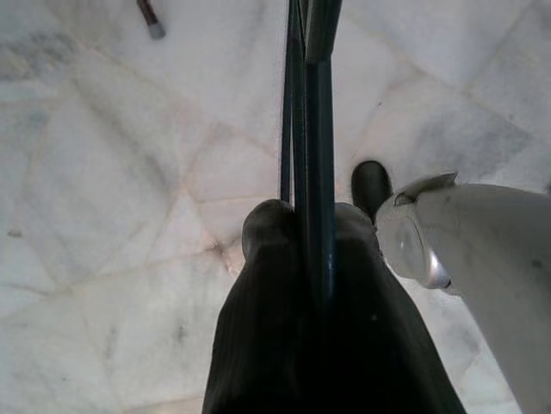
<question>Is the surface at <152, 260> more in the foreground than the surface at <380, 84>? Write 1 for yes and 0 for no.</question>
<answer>0</answer>
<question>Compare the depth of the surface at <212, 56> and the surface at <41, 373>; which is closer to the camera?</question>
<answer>the surface at <212, 56></answer>
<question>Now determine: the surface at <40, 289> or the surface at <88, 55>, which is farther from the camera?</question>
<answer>the surface at <40, 289></answer>
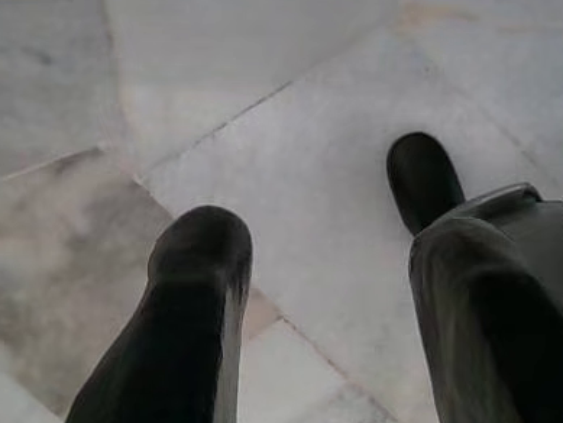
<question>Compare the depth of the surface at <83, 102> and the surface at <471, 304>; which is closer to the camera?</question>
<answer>the surface at <471, 304></answer>
